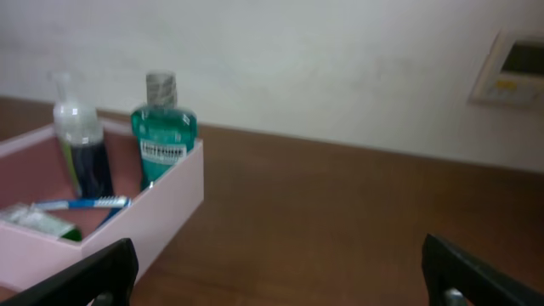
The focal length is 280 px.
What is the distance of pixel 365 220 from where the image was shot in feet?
1.279

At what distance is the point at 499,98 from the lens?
1.747ft

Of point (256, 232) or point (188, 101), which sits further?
point (188, 101)

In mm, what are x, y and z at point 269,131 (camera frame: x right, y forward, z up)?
(1, 637, 47)

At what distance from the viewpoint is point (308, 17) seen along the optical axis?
520mm

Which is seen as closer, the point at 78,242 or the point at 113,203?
the point at 78,242

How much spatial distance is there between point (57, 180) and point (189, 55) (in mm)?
343

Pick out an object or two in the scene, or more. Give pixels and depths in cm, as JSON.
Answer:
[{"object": "container", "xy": [161, 204], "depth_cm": 28.7}, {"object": "toothbrush", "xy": [81, 204], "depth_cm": 34.3}, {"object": "mouthwash", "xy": [163, 135], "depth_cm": 32.1}, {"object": "wall panel", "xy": [514, 63], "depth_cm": 50.0}]

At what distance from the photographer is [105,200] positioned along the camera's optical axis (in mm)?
350

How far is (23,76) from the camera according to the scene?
0.654m

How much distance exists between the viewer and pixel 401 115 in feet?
1.909

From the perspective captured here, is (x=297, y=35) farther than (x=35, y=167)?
Yes

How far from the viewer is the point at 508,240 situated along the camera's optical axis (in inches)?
15.05

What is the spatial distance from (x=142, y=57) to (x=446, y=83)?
63.4 cm

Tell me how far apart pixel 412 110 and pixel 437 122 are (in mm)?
61

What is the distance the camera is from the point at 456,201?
45.8cm

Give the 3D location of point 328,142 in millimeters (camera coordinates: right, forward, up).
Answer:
(132, 617, 21)

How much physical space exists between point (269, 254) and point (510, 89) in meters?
0.557
